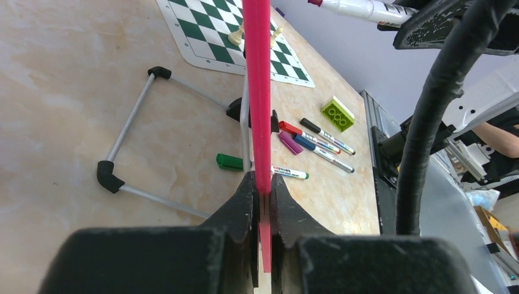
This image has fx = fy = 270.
[INFO] red strip (x, y): (257, 92)
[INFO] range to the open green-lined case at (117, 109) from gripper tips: not in this picture
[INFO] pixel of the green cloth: can't see any green cloth
